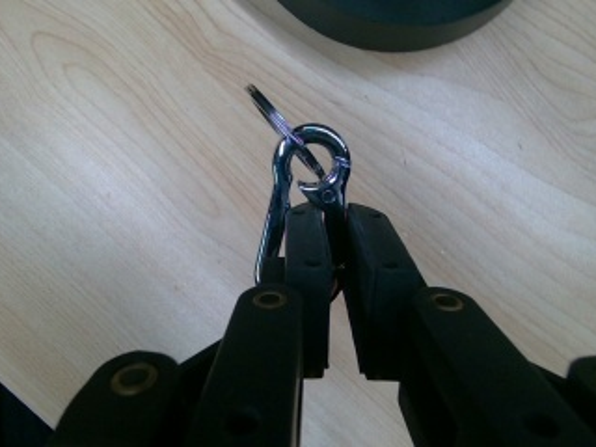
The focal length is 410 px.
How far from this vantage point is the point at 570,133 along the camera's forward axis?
0.633ft

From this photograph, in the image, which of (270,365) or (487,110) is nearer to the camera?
(270,365)

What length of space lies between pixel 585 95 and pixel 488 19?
61 mm

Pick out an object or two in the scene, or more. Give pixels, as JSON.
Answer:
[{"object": "key ring", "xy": [272, 114]}]

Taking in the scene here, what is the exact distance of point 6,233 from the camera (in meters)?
0.196

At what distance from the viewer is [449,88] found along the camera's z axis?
7.57 inches

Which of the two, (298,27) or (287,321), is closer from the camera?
(287,321)

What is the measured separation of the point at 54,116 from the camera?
0.194 m

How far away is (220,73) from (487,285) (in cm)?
16.4

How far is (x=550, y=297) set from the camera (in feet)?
0.641

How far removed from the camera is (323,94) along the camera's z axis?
0.632ft

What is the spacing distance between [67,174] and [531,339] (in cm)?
24.0

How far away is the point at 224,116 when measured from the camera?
0.193 m

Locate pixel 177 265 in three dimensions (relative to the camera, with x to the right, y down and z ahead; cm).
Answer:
(-5.8, 2.0, 19.6)

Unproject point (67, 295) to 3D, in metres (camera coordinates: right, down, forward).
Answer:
(-0.113, 0.035, 0.197)

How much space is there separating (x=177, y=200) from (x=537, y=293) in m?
0.180

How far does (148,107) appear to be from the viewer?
0.635 ft

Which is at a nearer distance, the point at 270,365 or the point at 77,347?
the point at 270,365
